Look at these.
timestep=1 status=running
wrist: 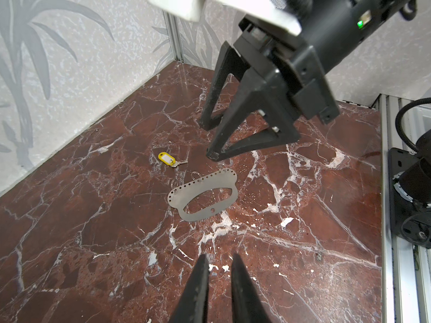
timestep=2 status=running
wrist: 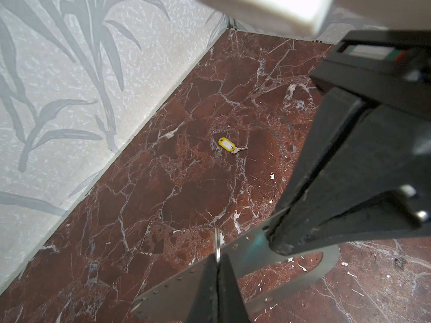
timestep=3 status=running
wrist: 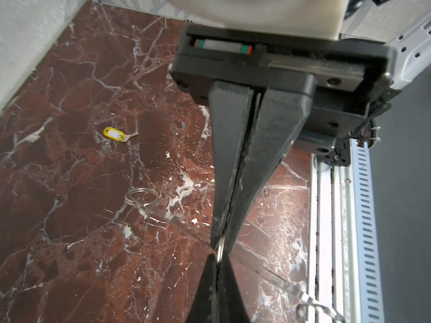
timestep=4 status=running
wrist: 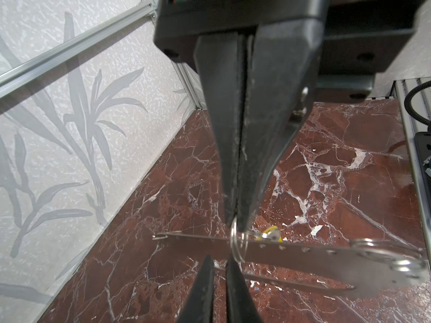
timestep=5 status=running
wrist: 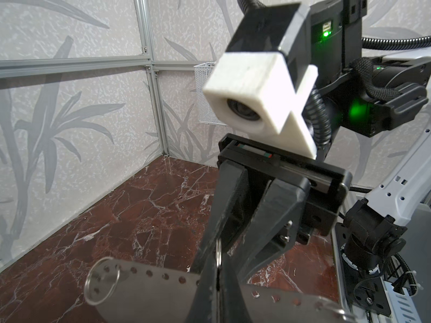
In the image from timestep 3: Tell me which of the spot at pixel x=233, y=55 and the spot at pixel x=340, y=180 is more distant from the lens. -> The spot at pixel x=340, y=180
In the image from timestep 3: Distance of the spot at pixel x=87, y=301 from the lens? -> 304 millimetres
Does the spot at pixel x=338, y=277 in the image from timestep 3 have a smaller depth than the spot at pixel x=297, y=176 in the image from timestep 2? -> Nope
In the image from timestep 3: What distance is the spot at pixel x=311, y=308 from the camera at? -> 308 millimetres
